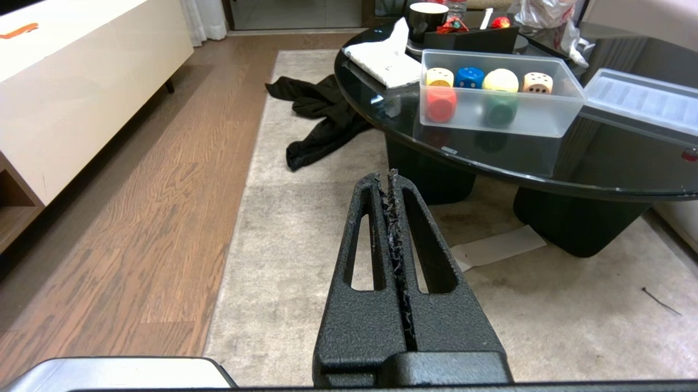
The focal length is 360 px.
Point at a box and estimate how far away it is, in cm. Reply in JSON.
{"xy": [541, 113], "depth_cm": 56.6}
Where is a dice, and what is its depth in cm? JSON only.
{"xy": [536, 80], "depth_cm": 64.3}
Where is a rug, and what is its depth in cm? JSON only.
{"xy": [585, 330], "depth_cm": 77.3}
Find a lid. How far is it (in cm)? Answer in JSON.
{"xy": [645, 105], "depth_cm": 68.0}
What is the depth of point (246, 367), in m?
0.715
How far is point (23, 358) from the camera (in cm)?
73.3
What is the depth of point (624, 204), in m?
0.761
